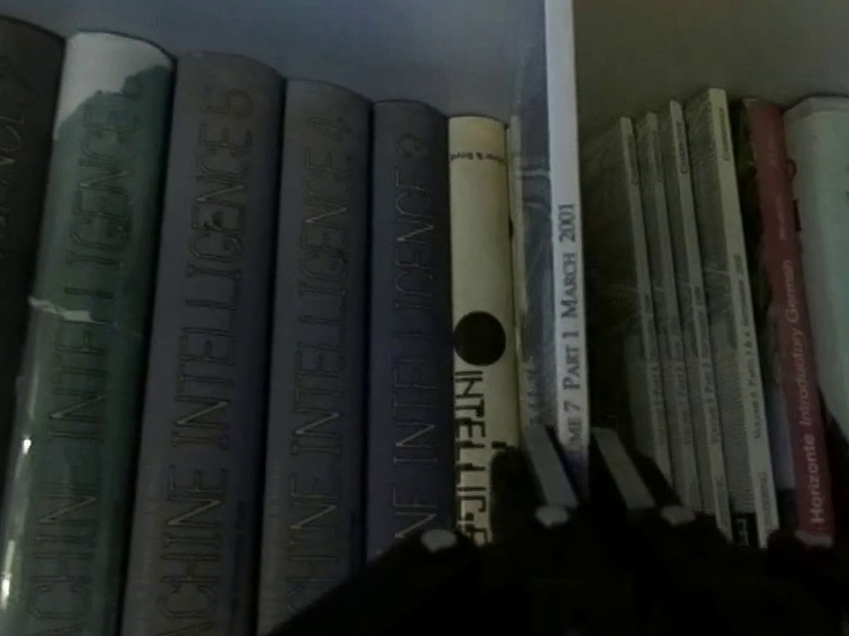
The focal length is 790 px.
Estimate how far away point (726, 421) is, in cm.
30.4
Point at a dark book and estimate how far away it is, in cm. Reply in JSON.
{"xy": [316, 380], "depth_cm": 30.7}
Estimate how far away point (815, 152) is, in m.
0.321
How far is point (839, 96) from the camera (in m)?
0.326
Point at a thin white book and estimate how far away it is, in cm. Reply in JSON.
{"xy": [707, 116], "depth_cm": 32.4}
